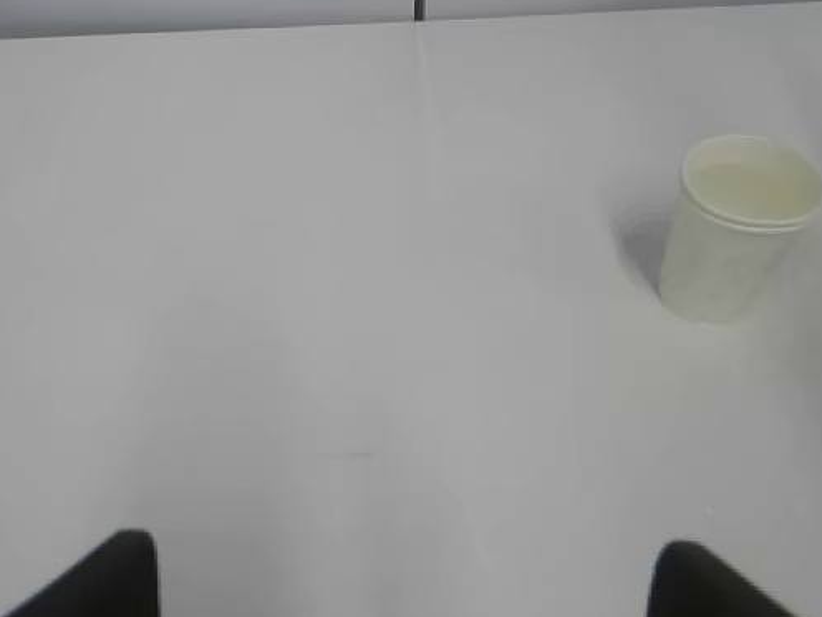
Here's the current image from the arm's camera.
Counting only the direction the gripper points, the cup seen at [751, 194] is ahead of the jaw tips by 30.8 centimetres.
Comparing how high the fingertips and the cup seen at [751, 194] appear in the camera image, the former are lower.
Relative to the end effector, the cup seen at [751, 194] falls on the right.
